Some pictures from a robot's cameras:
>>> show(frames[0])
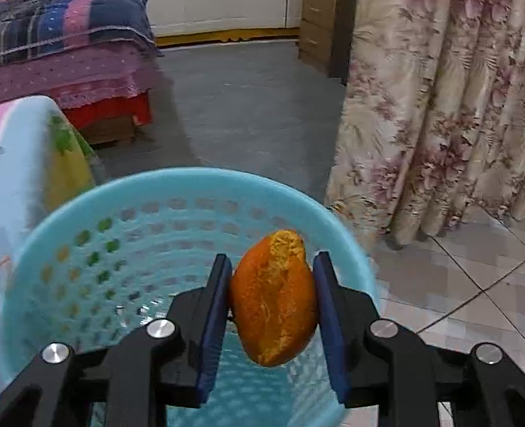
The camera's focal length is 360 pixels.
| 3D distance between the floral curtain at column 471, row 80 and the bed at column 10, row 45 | 1.26 metres. |
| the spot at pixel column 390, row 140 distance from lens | 0.61 metres. |
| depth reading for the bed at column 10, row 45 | 0.81 metres. |
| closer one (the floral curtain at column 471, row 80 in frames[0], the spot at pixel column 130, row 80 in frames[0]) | The floral curtain at column 471, row 80 in frames[0]. |
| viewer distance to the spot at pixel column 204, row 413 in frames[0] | 0.35 metres. |
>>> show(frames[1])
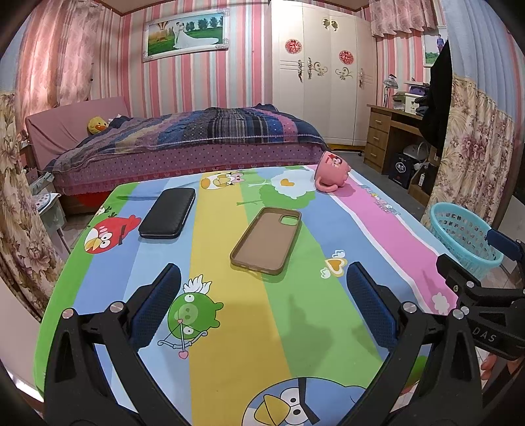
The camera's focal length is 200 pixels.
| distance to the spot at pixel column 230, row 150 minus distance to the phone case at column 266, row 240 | 0.81 metres. |
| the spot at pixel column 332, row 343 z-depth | 0.17 metres. |
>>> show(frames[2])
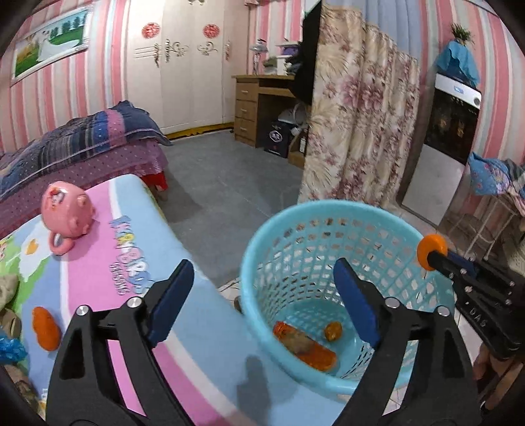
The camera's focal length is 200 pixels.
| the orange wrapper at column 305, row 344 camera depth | 0.29 metres. |
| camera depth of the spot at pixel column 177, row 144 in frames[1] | 1.05 metres. |
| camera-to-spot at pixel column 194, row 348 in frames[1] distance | 0.16 metres. |
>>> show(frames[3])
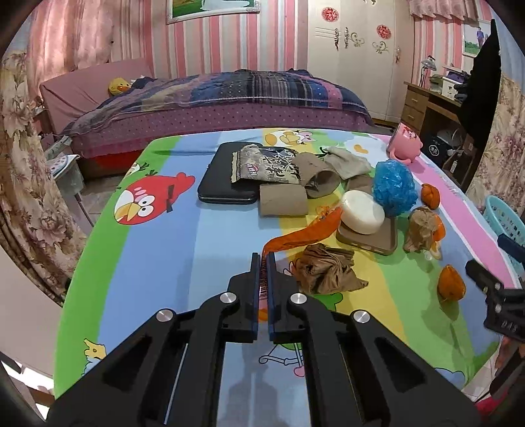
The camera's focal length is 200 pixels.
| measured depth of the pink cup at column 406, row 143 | 0.33 metres. |
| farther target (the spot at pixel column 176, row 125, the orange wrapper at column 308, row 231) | The spot at pixel column 176, row 125. |
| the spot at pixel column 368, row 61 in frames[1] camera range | 2.01 metres. |
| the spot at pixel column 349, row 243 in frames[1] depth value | 0.30 metres. |
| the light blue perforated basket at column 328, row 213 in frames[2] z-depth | 0.28 metres. |
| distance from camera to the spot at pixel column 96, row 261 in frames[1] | 0.25 metres. |
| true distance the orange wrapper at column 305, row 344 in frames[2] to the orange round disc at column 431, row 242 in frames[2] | 0.26 metres. |
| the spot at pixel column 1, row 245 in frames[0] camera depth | 0.24 metres. |
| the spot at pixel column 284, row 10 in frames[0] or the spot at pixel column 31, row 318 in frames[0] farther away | The spot at pixel column 284, row 10 in frames[0]. |
